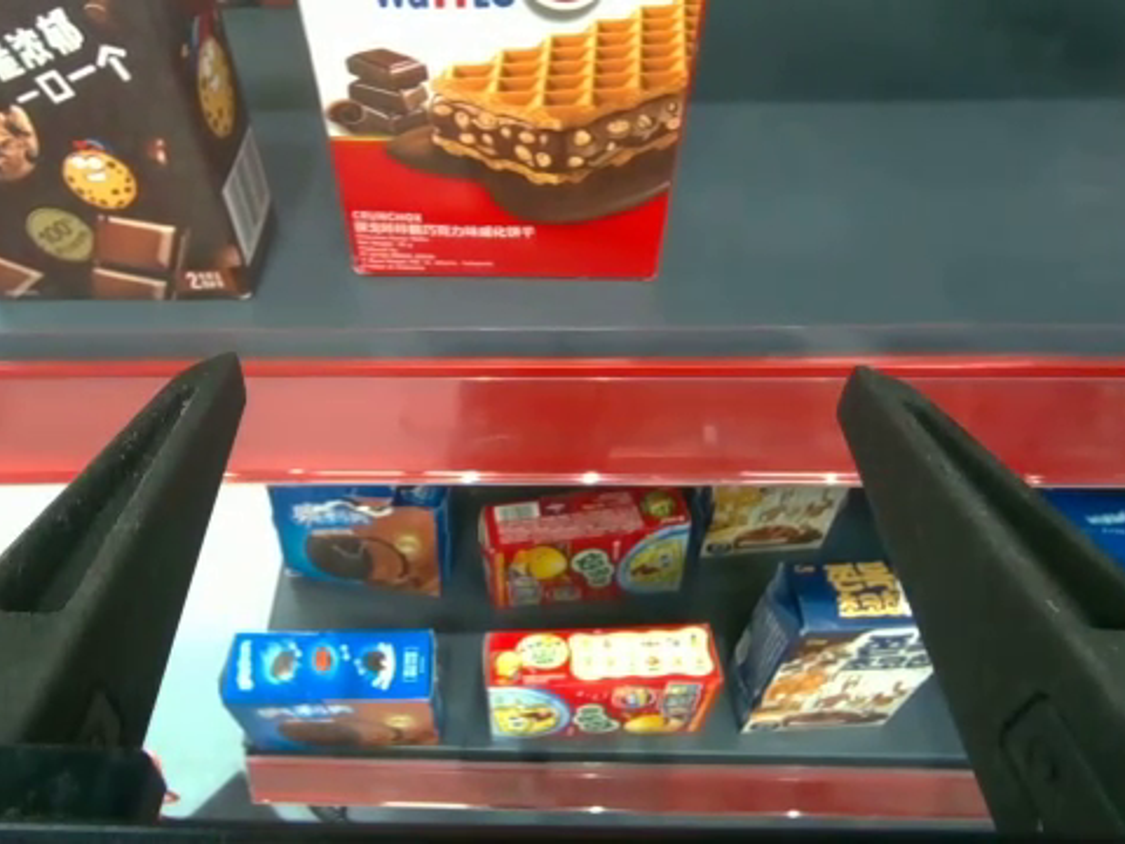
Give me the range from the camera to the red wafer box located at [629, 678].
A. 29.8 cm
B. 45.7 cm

B. 45.7 cm

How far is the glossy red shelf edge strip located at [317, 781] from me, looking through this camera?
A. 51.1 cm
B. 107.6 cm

A. 51.1 cm

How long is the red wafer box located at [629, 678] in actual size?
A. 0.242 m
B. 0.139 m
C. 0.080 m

B. 0.139 m

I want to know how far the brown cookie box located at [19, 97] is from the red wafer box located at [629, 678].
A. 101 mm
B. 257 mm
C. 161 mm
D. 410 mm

D. 410 mm

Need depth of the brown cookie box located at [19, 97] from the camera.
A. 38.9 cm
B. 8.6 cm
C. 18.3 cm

C. 18.3 cm

